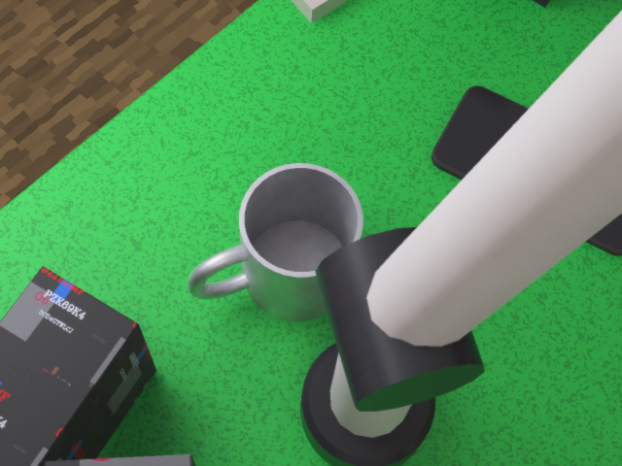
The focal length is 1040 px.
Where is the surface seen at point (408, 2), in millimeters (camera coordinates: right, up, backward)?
(70, 166, -745)

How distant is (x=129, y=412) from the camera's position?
24.58 inches

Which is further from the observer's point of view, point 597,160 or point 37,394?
point 37,394

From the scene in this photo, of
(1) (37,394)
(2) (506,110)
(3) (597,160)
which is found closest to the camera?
(3) (597,160)

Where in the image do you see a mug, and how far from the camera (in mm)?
(289,238), 667 mm

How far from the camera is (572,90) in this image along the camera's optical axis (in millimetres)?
304

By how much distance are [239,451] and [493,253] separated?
0.30 m

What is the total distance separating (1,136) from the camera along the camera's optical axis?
162.0 cm

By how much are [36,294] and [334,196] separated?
18.2cm

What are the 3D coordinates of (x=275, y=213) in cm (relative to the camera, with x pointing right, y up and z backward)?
(-2.2, 1.3, -65.2)

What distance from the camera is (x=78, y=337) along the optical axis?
54.3 centimetres

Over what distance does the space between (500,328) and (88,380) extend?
0.861ft

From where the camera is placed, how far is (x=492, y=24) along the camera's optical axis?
740 mm

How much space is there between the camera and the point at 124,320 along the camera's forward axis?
54.7 cm

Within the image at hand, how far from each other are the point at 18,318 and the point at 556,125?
13.18 inches

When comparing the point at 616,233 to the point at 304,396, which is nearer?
the point at 304,396

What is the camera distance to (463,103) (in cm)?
70.5

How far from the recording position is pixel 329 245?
66.6cm
